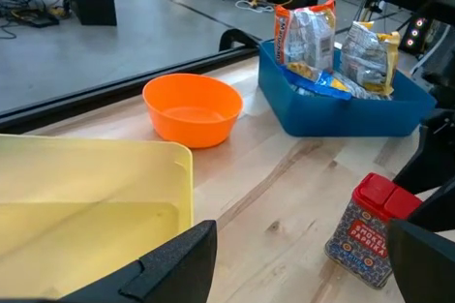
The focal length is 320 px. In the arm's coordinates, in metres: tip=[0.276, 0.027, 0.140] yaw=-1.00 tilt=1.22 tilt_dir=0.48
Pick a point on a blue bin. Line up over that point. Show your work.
Blue bin: at (314, 115)
Spot straight below the gripper: below the image
Gap right in the image ≈ 0.072 m
Gap up in the image ≈ 0.310 m
Image right, in the arm's axes = (cos(yaw), sin(yaw)) = (cos(-1.00), sin(-1.00)) = (0.540, -0.841)
Image up, in the arm's axes = (-sin(yaw), cos(yaw)) = (0.841, 0.540)
Move = gap right × image right + gap up × image up = 0.072 × (0.540, -0.841) + 0.310 × (0.841, 0.540) = (0.300, 0.107) m
New position = tip + move = (0.276, 0.027) + (0.300, 0.107) = (0.576, 0.134) m
Length of the move = √(0.300² + 0.107²) = 0.319 m
Lined up before the move (within 0.02 m)? 0.319 ≥ 0.02, so no
